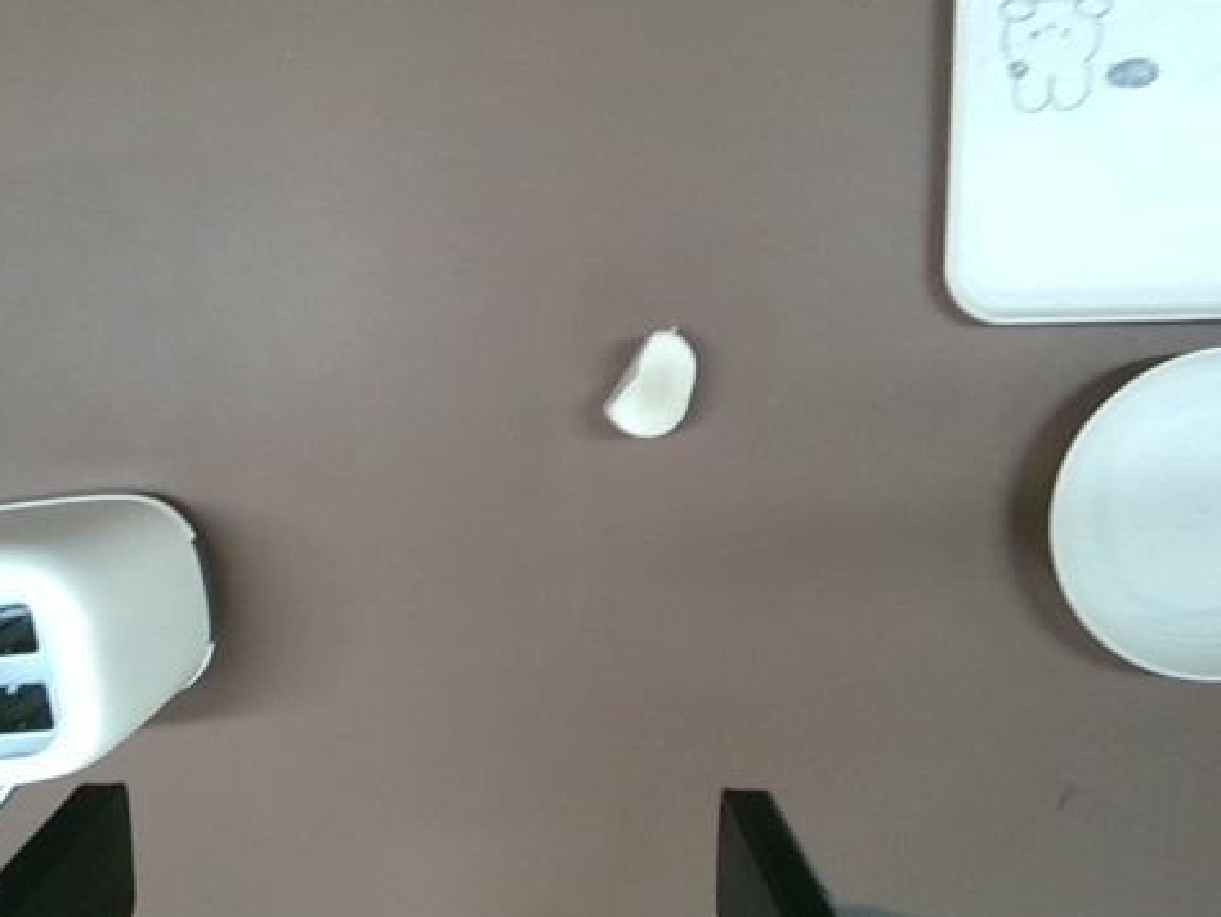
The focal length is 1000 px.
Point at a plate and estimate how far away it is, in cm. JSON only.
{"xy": [1181, 480], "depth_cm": 59.8}
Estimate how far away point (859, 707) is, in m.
0.635
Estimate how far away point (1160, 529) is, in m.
0.603
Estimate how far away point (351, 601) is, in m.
0.652
